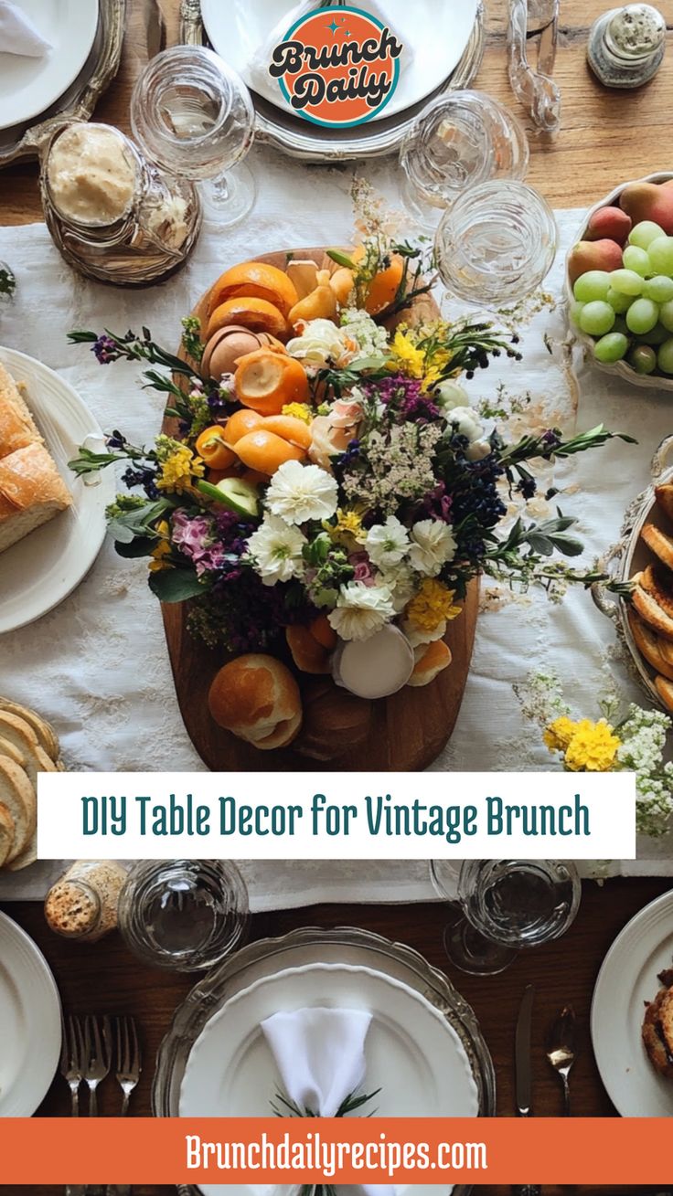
depth to the oval wood platter at (x=337, y=740): 1.32m
distance from camera to the halved orange at (x=254, y=286): 1.32m
the surface at (x=90, y=39) / the silver serving utensil at (x=561, y=1049) distance: 1.00m
